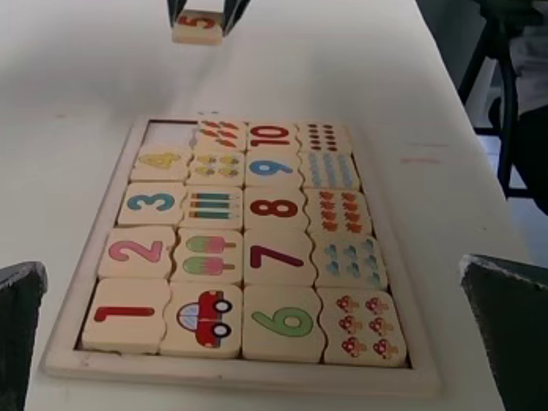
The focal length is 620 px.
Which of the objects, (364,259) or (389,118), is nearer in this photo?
(364,259)

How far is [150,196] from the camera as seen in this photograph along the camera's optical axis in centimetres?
28.7

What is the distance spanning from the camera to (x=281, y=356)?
209mm

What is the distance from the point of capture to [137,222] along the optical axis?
0.267 m

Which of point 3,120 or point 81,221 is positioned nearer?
point 81,221

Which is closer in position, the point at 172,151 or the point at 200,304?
the point at 200,304

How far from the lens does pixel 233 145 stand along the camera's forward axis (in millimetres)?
333

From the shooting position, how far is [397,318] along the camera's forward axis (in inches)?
9.17

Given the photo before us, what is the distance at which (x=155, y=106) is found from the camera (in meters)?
0.382

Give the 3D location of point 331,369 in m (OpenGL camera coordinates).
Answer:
(0.019, -0.054, -0.209)

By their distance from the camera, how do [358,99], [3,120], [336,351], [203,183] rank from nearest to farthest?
1. [336,351]
2. [203,183]
3. [3,120]
4. [358,99]

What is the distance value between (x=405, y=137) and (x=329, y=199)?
95mm

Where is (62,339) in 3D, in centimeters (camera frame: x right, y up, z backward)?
(-7.3, -4.6, -20.7)

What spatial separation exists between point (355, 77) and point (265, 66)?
0.207 ft

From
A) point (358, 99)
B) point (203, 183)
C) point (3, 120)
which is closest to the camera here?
point (203, 183)

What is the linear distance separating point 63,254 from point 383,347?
0.426 ft

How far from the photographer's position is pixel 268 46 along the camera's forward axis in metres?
0.483

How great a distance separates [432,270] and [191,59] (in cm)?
26.1

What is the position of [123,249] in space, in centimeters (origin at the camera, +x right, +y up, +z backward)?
(-6.2, -1.8, -25.0)

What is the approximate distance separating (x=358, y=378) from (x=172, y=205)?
0.385 ft

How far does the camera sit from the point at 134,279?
23.4 cm

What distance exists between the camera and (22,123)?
34.8cm

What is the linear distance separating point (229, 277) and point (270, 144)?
117 mm
